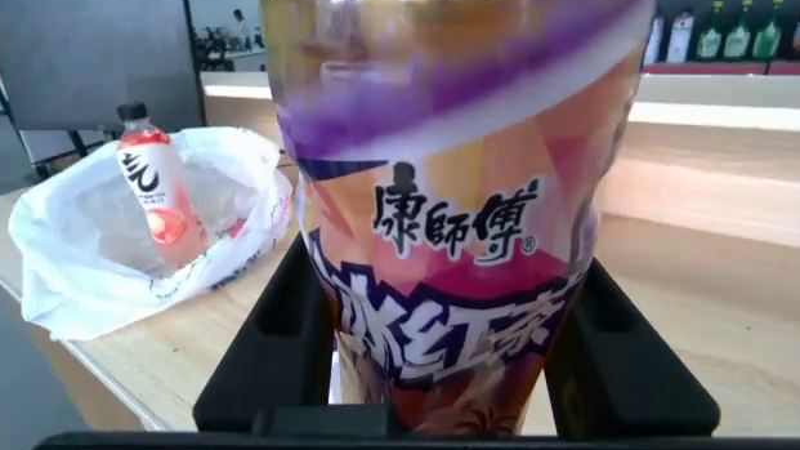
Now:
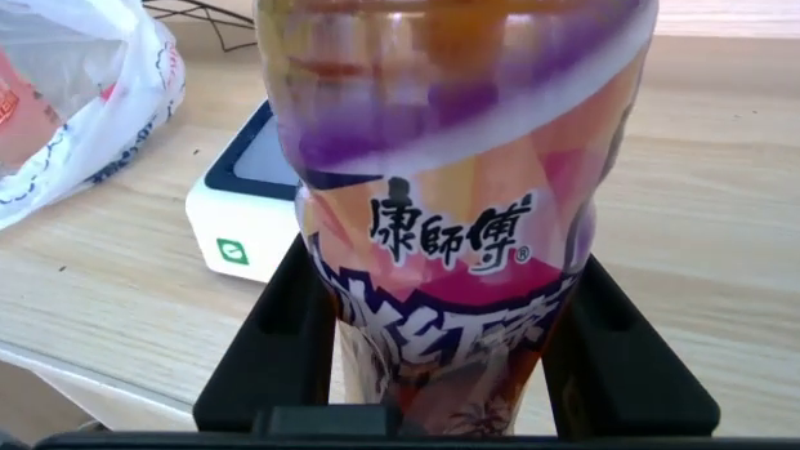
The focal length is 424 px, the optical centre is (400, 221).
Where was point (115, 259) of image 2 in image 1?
[206, 351]
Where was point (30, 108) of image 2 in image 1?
[192, 231]
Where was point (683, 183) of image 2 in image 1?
hidden
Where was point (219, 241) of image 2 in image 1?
hidden
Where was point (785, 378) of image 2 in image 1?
out of view
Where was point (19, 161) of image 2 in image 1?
[177, 263]
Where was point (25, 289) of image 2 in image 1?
[151, 359]
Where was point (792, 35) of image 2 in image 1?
out of view
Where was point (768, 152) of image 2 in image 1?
[736, 374]
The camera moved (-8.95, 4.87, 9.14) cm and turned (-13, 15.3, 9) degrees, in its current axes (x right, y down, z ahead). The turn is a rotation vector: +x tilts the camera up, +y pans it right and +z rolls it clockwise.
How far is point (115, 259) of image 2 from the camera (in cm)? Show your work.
Match in image 1: (206, 351)
Lens distortion: small
Corrected for the turn = (206, 351) rotated by (13, -15.3, -9) degrees = (82, 305)
Shift in y = 305 - 259 = 46 px
Pixels from centre = 305 - 221 = 84 px
Depth = (focal length * move down - pixels from centre * move ahead) / shift = (424 * 4.87 - 84 * 9.14) / 46 = (2064.88 - 767.76) / 46 = 1297.12 / 46 = 28.2 cm
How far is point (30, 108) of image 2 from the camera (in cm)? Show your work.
Match in image 1: (192, 231)
Lens distortion: small
Corrected for the turn = (192, 231) rotated by (13, -15.3, -9) degrees = (19, 176)
Shift in y = 176 - 108 = 68 px
Pixels from centre = 176 - 221 = -45 px
Depth = (focal length * move down - pixels from centre * move ahead) / shift = (424 * 4.87 - (-45) * 9.14) / 68 = (2064.88 - (-411.3)) / 68 = 2476.18 / 68 = 36.4 cm
